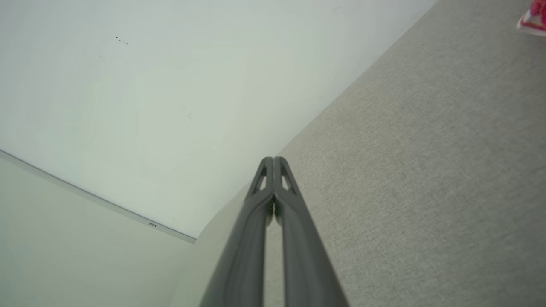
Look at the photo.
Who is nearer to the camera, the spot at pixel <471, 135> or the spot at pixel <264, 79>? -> spot at pixel <471, 135>
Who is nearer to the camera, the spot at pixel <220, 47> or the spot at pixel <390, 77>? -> spot at pixel <390, 77>
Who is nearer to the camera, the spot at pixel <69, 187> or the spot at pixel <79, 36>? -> spot at pixel <79, 36>
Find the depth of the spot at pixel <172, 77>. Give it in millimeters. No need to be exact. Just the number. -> 605
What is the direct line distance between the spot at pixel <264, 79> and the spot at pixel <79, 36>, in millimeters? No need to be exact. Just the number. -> 524
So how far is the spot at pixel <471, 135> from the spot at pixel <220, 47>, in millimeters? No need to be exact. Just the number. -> 553
